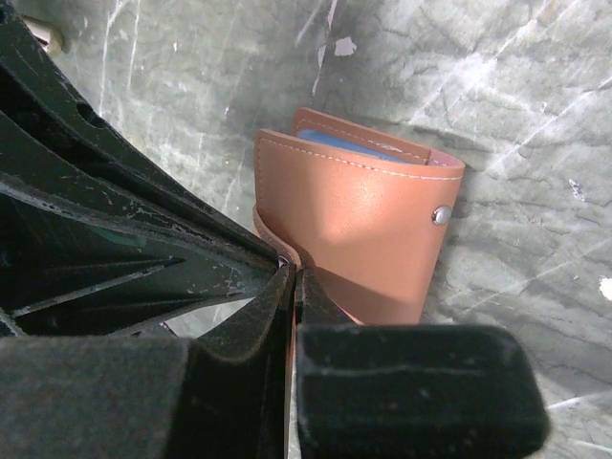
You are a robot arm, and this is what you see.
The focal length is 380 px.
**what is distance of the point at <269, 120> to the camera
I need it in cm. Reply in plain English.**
The distance between the camera and the point at <269, 120> comes out to 16.6 centimetres.

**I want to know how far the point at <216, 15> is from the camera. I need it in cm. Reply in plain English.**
From the viewpoint of this photo, the point at <216, 15> is 16.6 centimetres away.

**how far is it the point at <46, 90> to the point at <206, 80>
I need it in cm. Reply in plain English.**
A string stretched from the point at <46, 90> to the point at <206, 80> would measure 9.2 centimetres.

